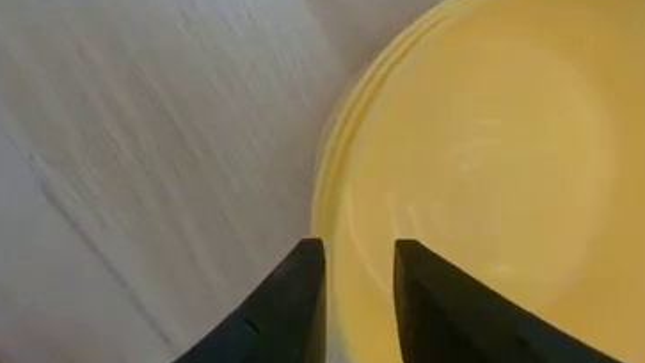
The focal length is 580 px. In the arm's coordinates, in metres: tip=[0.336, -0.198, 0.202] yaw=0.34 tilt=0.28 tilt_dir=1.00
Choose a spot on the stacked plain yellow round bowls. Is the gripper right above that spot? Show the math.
Stacked plain yellow round bowls: pixel (569, 175)
Where the gripper would land: (289, 180)
Offset right in the image ≈ 0.082 m
Offset up in the image ≈ 0.002 m
Image right, in the arm's axes = (cos(yaw), sin(yaw)) = (cos(0.34), sin(0.34)) = (0.943, 0.333)
Image up, in the arm's axes = (-sin(yaw), cos(yaw)) = (-0.333, 0.943)
Move = offset right × image right + offset up × image up = 0.082 × (0.943, 0.333) + 0.002 × (-0.333, 0.943) = (0.077, 0.029) m
Target = tip + move = (0.336, -0.198) + (0.077, 0.029) = (0.413, -0.169) m
Distance to move = √(0.077² + 0.029²) = 0.082 m
Lined up (within 0.02 m)? 0.082 ≥ 0.02, so no
